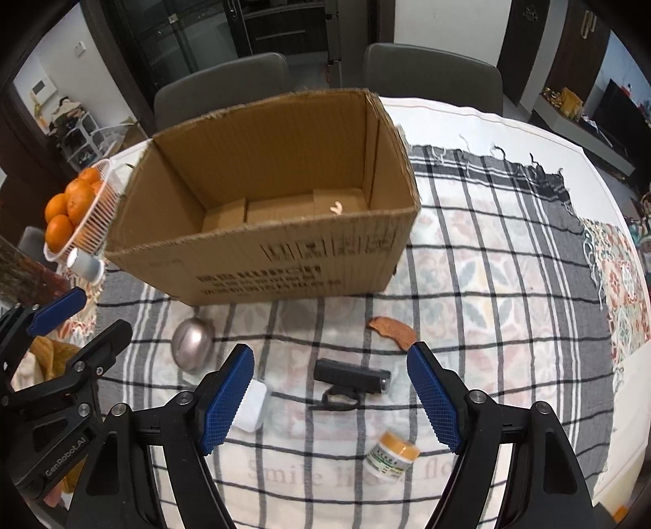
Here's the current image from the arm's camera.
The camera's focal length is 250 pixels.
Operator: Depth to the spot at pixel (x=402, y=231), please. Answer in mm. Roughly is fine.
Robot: About 143 millimeters.
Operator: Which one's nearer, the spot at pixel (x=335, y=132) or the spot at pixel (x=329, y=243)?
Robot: The spot at pixel (x=329, y=243).
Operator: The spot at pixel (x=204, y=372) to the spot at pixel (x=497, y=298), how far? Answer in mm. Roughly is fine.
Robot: About 351 millimeters.
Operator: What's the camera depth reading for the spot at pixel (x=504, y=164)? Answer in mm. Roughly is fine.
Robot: About 332 millimeters.
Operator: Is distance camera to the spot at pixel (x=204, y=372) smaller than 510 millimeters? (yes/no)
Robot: Yes.
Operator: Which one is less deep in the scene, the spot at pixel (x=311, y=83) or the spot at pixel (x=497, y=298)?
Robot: The spot at pixel (x=497, y=298).
